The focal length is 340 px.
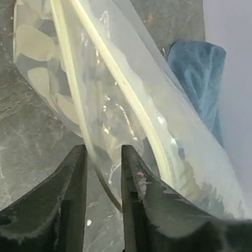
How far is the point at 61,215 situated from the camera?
0.082 metres

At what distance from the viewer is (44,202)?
0.087 m

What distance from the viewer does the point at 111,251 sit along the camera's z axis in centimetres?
37.5

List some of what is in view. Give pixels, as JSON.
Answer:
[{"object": "bag", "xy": [111, 65]}]

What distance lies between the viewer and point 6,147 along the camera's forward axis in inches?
9.89

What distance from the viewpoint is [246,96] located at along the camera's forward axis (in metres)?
0.730

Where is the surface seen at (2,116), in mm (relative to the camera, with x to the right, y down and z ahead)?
(-91, -7, 248)

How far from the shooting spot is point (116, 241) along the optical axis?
383 mm

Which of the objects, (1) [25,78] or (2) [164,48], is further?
(2) [164,48]

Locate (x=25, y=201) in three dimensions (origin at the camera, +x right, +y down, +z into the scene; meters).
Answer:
(-0.026, 0.019, 0.088)

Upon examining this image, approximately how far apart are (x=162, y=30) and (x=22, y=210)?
468 millimetres

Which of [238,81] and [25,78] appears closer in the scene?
[25,78]

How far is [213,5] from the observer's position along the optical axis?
0.725m

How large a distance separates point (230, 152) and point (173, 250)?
75.8 centimetres

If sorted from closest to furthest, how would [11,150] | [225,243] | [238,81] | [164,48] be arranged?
1. [225,243]
2. [11,150]
3. [164,48]
4. [238,81]

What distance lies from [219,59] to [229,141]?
272mm

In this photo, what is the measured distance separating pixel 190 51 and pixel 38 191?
477 millimetres

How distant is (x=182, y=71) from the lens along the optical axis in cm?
52.1
